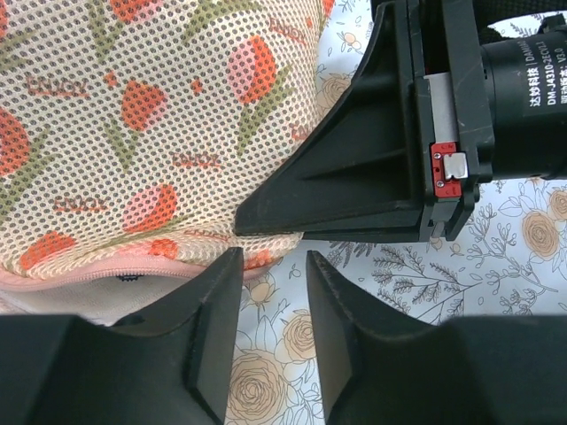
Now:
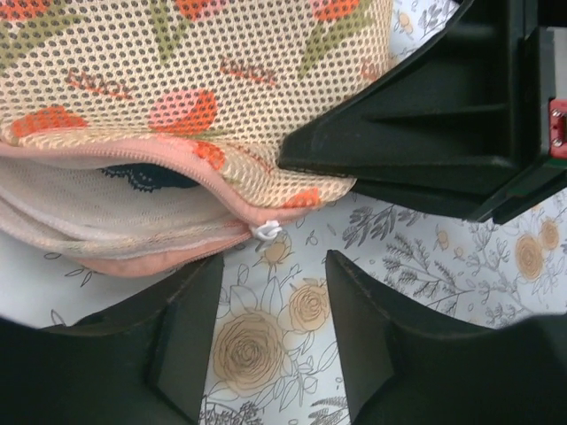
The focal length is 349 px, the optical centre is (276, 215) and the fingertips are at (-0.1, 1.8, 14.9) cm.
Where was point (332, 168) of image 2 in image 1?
[277, 229]
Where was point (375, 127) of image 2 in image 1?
[308, 185]
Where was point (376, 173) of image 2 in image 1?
[314, 226]
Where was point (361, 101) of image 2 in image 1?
[293, 163]
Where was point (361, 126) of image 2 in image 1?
[297, 186]
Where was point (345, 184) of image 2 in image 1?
[293, 239]
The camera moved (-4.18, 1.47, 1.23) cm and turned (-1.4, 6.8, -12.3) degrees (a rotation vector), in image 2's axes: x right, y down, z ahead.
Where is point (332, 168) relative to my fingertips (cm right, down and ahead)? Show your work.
Same point in image 1: (277, 229)
Lens distortion: small
Corrected for the turn = (277, 229) rotated by (1.4, -6.8, 12.3) degrees = (234, 216)
Parallax in x = 234 - 332 = -98 px
Pixels from centre = 234 - 276 = -42 px
Depth = (focal length · move right - pixels from centre · move ahead) / parallax = (349 · (-4.18) - (-42) · 1.23) / (-98) = (-1458.82 - (-51.66)) / (-98) = -1407.16 / (-98) = 14.4 cm
Right of the camera = (x - centre x) · depth / focal length = (332 - 276) · 14.4 / 349 = 2.3 cm
Down from the camera = (y - centre y) · depth / focal length = (168 - 215) · 14.4 / 349 = -1.9 cm
Offset = (right, down, depth) - fingertips = (2.3, -1.9, 14.4) - (-0.1, 1.8, 14.9) = (2.4, -3.7, -0.5) cm
If I closed now, would that point be between the fingertips? no
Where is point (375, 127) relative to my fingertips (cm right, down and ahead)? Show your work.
Same point in image 1: (308, 185)
Lens distortion: small
Corrected for the turn = (308, 185) rotated by (1.4, -6.8, 12.3) degrees = (273, 180)
Parallax in x = 273 - 375 = -102 px
Pixels from centre = 273 - 276 = -3 px
Depth = (focal length · move right - pixels from centre · move ahead) / parallax = (349 · (-4.18) - (-3) · 1.23) / (-102) = (-1458.82 - (-3.69)) / (-102) = -1455.13 / (-102) = 14.3 cm
Right of the camera = (x - centre x) · depth / focal length = (375 - 276) · 14.3 / 349 = 4.1 cm
Down from the camera = (y - centre y) · depth / focal length = (127 - 215) · 14.3 / 349 = -3.6 cm
Offset = (right, down, depth) - fingertips = (4.1, -3.6, 14.3) - (-0.1, 1.8, 14.9) = (4.2, -5.4, -0.6) cm
If I closed now, would that point be between the fingertips? no
